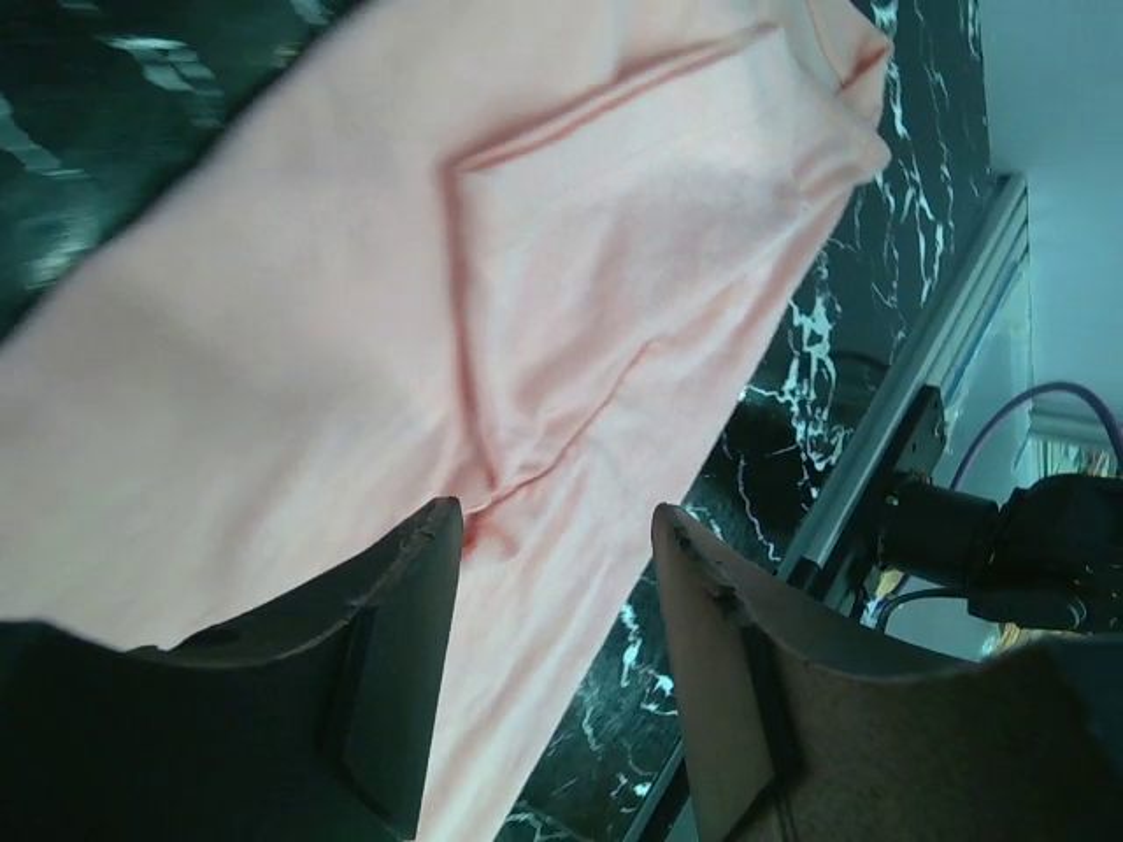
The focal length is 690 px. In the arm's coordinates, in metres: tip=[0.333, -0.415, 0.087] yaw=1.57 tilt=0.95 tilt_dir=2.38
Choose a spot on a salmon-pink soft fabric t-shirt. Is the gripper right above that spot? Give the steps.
Salmon-pink soft fabric t-shirt: at (485, 264)
Going straight down, the gripper lands at: (391, 453)
Offset right in the image ≈ 0.030 m
Offset up in the image ≈ 0.053 m
Image right, in the arm's axes = (cos(yaw), sin(yaw)) = (cos(1.57), sin(1.57)) = (0.001, 1.000)
Image up, in the arm's axes = (-sin(yaw), cos(yaw)) = (-1.000, 0.001)
Move = offset right · image right + offset up · image up = 0.030 · (0.001, 1.000) + 0.053 · (-1.000, 0.001) = (-0.053, 0.030) m
Target = tip + move = (0.333, -0.415) + (-0.053, 0.030) = (0.280, -0.385) m
Length of the move = √((-0.053)² + 0.030²) = 0.061 m
Lined up (within 0.02 m)? 0.061 ≥ 0.02, so no
